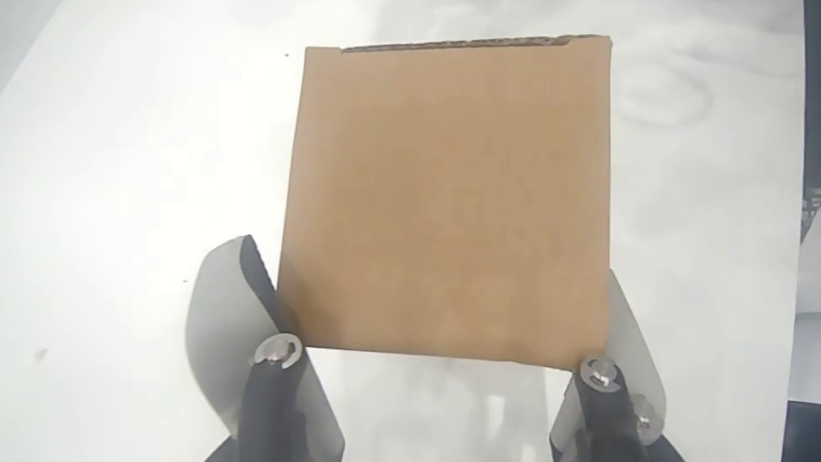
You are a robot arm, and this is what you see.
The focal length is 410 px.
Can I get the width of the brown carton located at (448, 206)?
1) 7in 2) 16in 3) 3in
3
